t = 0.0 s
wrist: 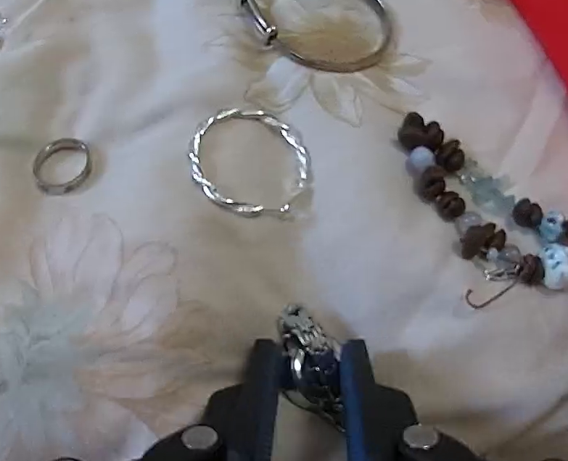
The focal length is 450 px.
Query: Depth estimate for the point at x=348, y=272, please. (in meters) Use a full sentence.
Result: The distance between the lens and the point at x=348, y=272 is 0.125 meters.
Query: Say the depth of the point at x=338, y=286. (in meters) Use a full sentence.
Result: The range from the camera to the point at x=338, y=286 is 0.123 meters.
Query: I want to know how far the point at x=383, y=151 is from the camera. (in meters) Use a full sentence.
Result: The point at x=383, y=151 appears at a camera distance of 0.145 meters.
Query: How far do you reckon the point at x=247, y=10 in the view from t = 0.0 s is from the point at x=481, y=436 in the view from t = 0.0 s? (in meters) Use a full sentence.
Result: The 3D distance between the point at x=247, y=10 in the view from t = 0.0 s and the point at x=481, y=436 in the view from t = 0.0 s comes to 0.175 meters.
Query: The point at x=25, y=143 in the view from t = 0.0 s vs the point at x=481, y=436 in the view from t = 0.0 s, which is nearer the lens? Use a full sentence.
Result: Of the two, the point at x=25, y=143 in the view from t = 0.0 s and the point at x=481, y=436 in the view from t = 0.0 s, the one nearest the camera is the point at x=481, y=436 in the view from t = 0.0 s.
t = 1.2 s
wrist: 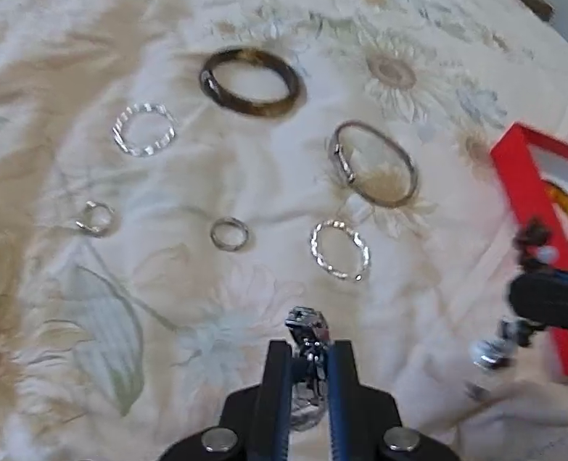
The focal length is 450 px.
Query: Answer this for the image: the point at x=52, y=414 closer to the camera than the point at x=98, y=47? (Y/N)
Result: Y
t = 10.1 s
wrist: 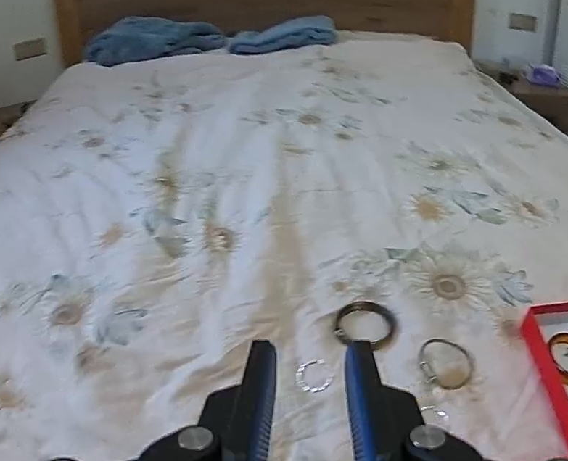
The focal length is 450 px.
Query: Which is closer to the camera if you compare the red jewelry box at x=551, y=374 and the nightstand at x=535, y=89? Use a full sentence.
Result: Between the nightstand at x=535, y=89 and the red jewelry box at x=551, y=374, the nearer to the camera turns out to be the red jewelry box.
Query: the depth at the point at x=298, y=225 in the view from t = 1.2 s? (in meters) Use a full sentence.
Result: The range from the camera to the point at x=298, y=225 in the view from t = 1.2 s is 0.254 meters.
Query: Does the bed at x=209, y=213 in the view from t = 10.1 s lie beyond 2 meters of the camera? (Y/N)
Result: N
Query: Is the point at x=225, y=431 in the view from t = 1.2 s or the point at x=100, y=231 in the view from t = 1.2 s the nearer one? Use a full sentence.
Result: The point at x=225, y=431 in the view from t = 1.2 s and the point at x=100, y=231 in the view from t = 1.2 s differ in depth, and the closer of them is the point at x=225, y=431 in the view from t = 1.2 s.
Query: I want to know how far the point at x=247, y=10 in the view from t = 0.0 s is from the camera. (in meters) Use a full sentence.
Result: Judging by eye, the point at x=247, y=10 in the view from t = 0.0 s is 0.167 meters from the camera.
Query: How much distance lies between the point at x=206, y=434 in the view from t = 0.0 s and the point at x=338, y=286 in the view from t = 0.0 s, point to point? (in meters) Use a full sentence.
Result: The distance of the point at x=206, y=434 in the view from t = 0.0 s from the point at x=338, y=286 in the view from t = 0.0 s is about 0.059 meters.
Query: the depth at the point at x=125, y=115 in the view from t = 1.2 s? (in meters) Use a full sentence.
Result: The camera sees the point at x=125, y=115 in the view from t = 1.2 s at a depth of 0.271 meters.
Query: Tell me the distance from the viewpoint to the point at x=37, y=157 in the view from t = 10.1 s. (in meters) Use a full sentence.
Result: The distance between the lens and the point at x=37, y=157 in the view from t = 10.1 s is 1.024 meters.
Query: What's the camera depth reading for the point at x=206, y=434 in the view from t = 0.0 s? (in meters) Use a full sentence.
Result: The scene depth at the point at x=206, y=434 in the view from t = 0.0 s is 0.079 meters.
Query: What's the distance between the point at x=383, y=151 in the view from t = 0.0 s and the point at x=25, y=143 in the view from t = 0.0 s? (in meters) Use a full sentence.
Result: A string stretched from the point at x=383, y=151 in the view from t = 0.0 s to the point at x=25, y=143 in the view from t = 0.0 s would measure 0.123 meters.
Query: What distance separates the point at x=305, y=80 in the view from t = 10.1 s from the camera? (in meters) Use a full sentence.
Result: The point at x=305, y=80 in the view from t = 10.1 s is at a depth of 1.300 meters.
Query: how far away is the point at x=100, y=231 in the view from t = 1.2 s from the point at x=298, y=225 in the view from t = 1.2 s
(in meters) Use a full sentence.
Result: Measured point to point, the point at x=298, y=225 in the view from t = 1.2 s and the point at x=100, y=231 in the view from t = 1.2 s are 0.110 meters apart.
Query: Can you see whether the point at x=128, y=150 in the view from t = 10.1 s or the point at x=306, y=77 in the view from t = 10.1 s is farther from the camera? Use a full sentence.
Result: Of the point at x=128, y=150 in the view from t = 10.1 s and the point at x=306, y=77 in the view from t = 10.1 s, the camera is farther from the point at x=306, y=77 in the view from t = 10.1 s.
